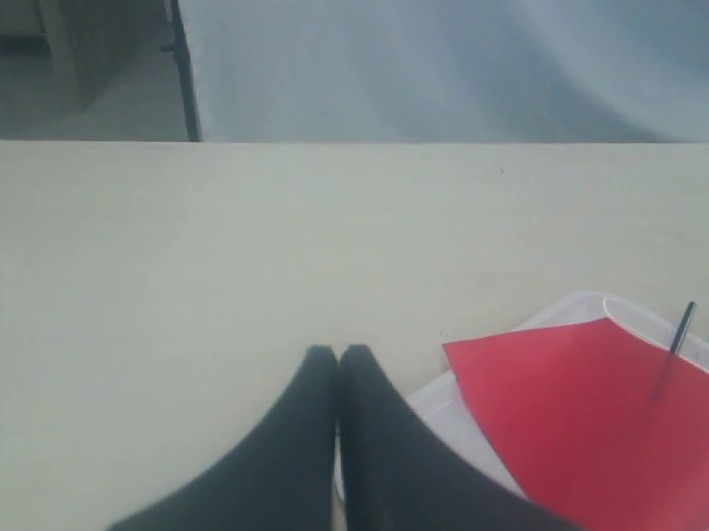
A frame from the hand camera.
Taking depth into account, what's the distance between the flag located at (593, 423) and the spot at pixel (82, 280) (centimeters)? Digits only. 36.5
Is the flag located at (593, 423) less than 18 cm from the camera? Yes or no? No
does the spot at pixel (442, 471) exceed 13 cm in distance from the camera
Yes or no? No
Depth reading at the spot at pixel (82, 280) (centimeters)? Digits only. 44.1
